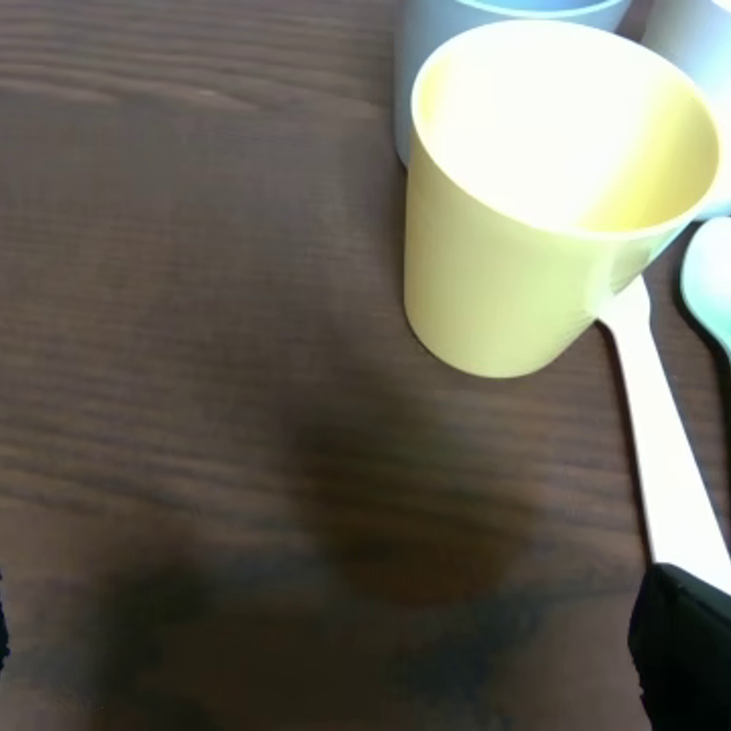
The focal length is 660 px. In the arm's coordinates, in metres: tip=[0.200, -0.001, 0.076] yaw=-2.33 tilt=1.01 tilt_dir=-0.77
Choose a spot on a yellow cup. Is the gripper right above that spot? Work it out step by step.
Yellow cup: pixel (563, 163)
Going straight down, the gripper lands at: (296, 676)
Gap right in the picture ≈ 0.080 m
Gap up in the picture ≈ 0.141 m
Picture right, in the arm's axes = (cos(yaw), sin(yaw)) = (cos(-2.33), sin(-2.33)) = (-0.688, -0.725)
Picture up, in the arm's axes = (-sin(yaw), cos(yaw)) = (0.725, -0.688)
Move = gap right × picture right + gap up × picture up = 0.080 × (-0.688, -0.725) + 0.141 × (0.725, -0.688) = (0.047, -0.155) m
Target = tip + move = (0.200, -0.001) + (0.047, -0.155) = (0.247, -0.156) m
Distance to move = √(0.047² + (-0.155)²) = 0.162 m
Lined up (within 0.02 m)? 0.162 ≥ 0.02, so no
